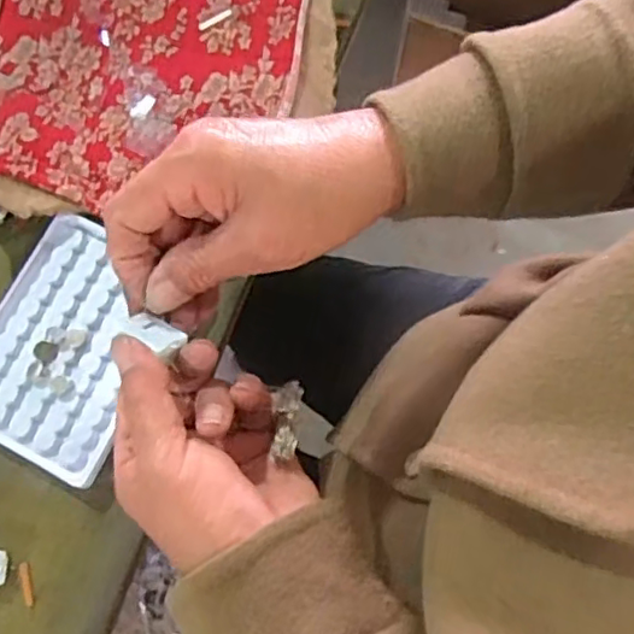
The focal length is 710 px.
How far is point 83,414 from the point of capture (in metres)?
0.376

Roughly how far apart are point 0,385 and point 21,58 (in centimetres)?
20.0

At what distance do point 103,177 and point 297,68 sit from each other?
0.427ft

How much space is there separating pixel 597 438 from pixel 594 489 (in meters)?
0.016

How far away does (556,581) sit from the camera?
22.7cm

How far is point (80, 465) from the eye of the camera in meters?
0.370

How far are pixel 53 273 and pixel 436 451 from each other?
0.247 m

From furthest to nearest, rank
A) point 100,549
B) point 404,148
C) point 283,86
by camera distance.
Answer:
point 283,86 > point 100,549 > point 404,148

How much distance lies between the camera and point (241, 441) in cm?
32.0

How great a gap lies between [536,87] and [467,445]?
140 millimetres

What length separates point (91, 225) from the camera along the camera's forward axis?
0.403 metres

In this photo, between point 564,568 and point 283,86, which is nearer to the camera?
point 564,568

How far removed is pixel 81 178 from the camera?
0.402m

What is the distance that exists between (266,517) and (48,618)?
6.66 inches

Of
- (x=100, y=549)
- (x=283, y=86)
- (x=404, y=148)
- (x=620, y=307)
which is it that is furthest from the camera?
(x=283, y=86)

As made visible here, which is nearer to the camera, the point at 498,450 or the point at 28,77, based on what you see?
the point at 498,450

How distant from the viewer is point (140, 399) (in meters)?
0.281

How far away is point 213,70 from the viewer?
1.403ft

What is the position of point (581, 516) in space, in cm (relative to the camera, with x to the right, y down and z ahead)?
(7.5, 5.7, 20.7)

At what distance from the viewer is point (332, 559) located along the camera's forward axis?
0.888 feet

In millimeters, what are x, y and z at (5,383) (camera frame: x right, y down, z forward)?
(-169, 36, 379)

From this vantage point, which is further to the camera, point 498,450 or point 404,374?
point 404,374

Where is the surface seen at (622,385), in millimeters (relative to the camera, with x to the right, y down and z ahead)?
(91, 20, 218)
